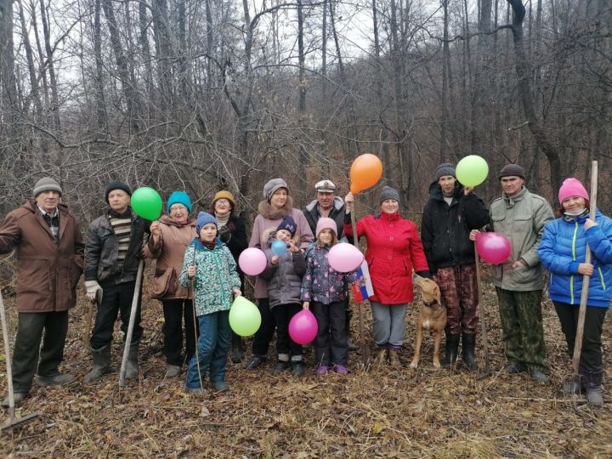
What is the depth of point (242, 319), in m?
3.744
